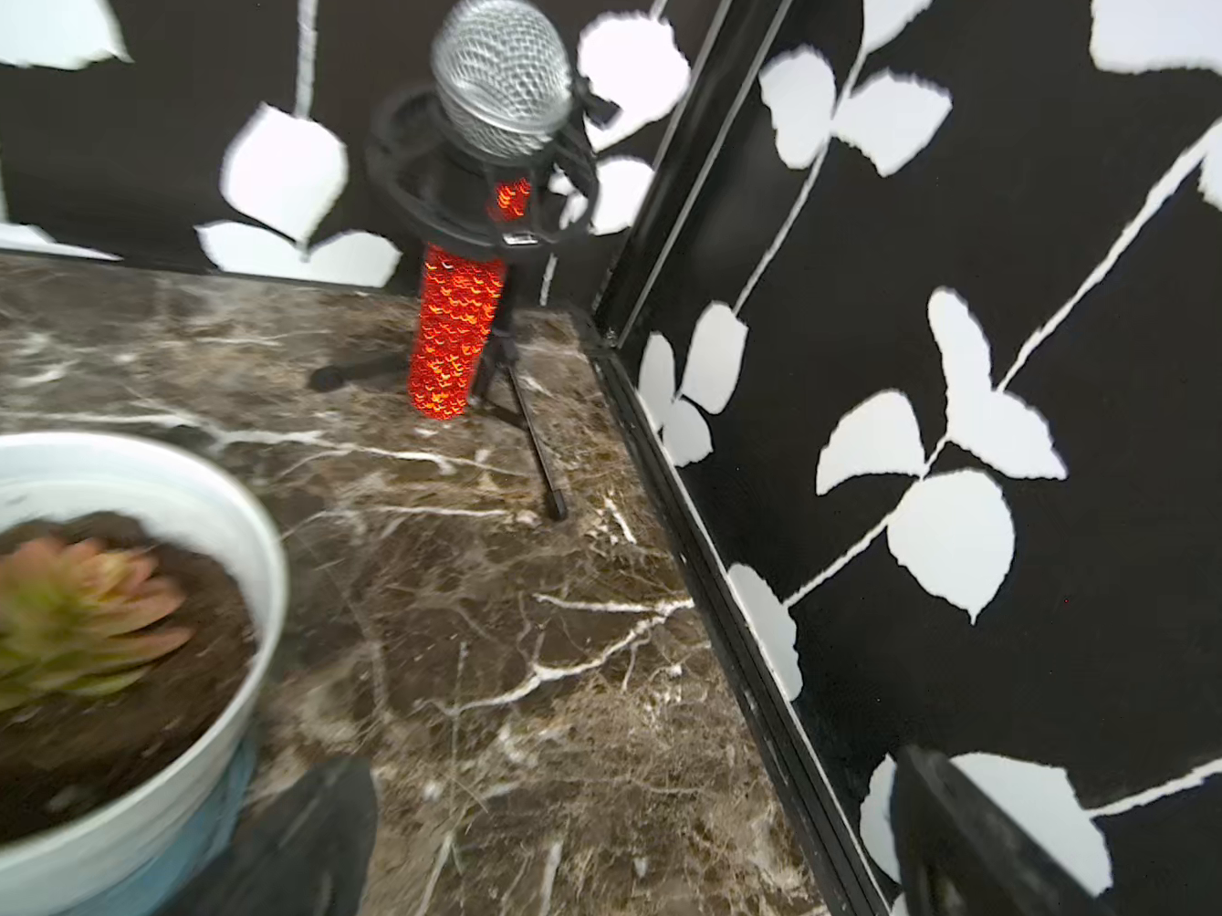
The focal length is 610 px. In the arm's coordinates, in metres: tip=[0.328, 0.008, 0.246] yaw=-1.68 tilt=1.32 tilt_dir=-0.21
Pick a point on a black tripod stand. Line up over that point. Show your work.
Black tripod stand: at (501, 357)
Spot straight below the gripper: below the picture
Offset right in the picture ≈ -0.028 m
Offset up in the picture ≈ 0.298 m
Picture right, in the arm's axes = (cos(yaw), sin(yaw)) = (cos(-1.68), sin(-1.68)) = (-0.109, -0.994)
Picture up, in the arm's axes = (-sin(yaw), cos(yaw)) = (0.994, -0.109)
Move = offset right × picture right + offset up × picture up = -0.028 × (-0.109, -0.994) + 0.298 × (0.994, -0.109) = (0.299, -0.005) m
New position = tip + move = (0.328, 0.008) + (0.299, -0.005) = (0.627, 0.003) m
Distance to move = √(0.299² + (-0.005)²) = 0.299 m
Already lined up (within 0.02 m)? 0.299 ≥ 0.02, so no
